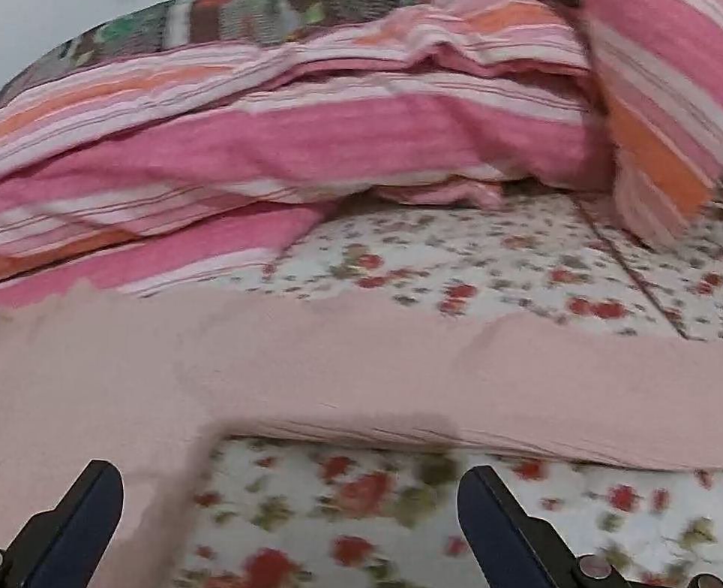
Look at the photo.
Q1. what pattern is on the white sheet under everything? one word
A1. Floral

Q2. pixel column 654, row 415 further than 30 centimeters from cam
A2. No

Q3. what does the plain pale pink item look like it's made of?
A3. It looks like soft knit fabric, probably cotton.

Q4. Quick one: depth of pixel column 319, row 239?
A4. Around 41.0 centimeters

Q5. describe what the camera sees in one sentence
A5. Two dark gripper fingers in front of a pale pink cloth item, possibly a garment, spread on a bed with bunched-up bedding behind it.

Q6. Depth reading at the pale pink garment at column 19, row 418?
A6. Around 22.0 centimeters

